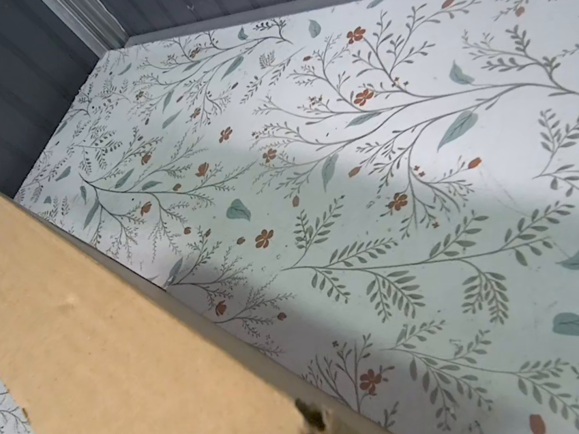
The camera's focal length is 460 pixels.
hey which is further back, pixel [174, 142] or pixel [526, 174] Answer: pixel [174, 142]
From where this photo was taken, how far away is pixel [39, 299], in mm? Leave out the unit. Answer: 172
How far from the camera would you say pixel [575, 389] is, in mm? Leave out the unit. Answer: 203
Find the distance between pixel [33, 170] and the camera. Answer in mm. Leave out the unit. Answer: 688
